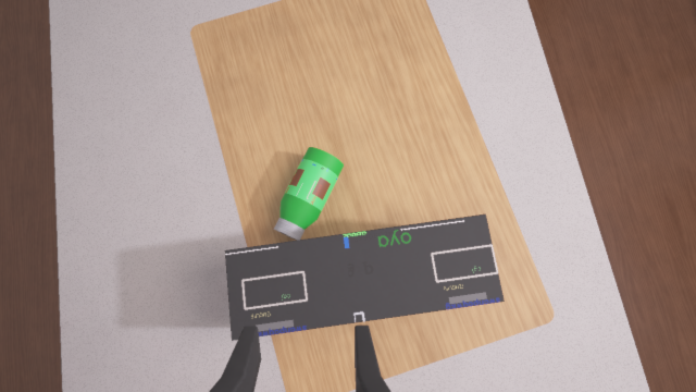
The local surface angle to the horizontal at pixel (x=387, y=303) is 0°.
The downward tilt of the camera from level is 78°.
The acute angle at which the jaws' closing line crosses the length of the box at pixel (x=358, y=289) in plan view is 7°.
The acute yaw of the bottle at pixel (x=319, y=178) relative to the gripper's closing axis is 64°.
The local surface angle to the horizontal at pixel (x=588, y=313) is 0°.
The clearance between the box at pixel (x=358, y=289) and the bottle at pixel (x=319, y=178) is 1.0 cm.
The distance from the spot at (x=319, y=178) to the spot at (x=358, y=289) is 13.7 cm.
